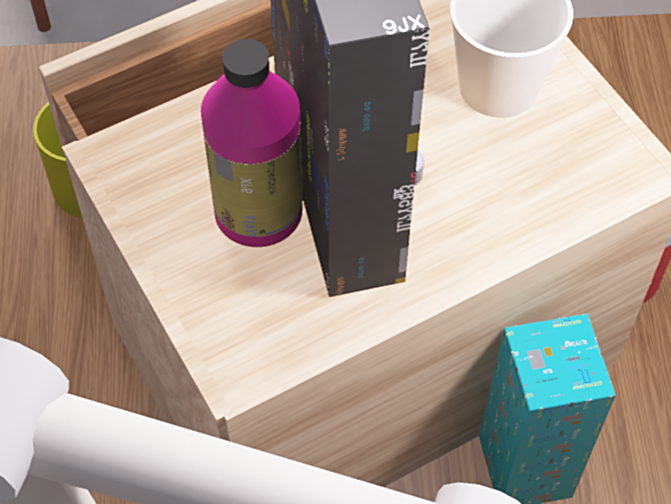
### Which has the larger distance to the camera, the cup at (506, 32) or the bottle at (253, 149)? Reply in plain English.
As for the cup at (506, 32) and the bottle at (253, 149), the farther away is the cup.

### Depth to the box at (544, 409), please. Round it. Reply in plain English.
The distance between the lens and the box at (544, 409) is 0.98 meters.

### What is the depth value of the spot at (550, 150)? Round it. Reply in plain English.
From the look of it, the spot at (550, 150) is 1.01 meters from the camera.

### Is the spot at (195, 286) less than 0.4 meters out from the lens? Reply YES or NO.
NO

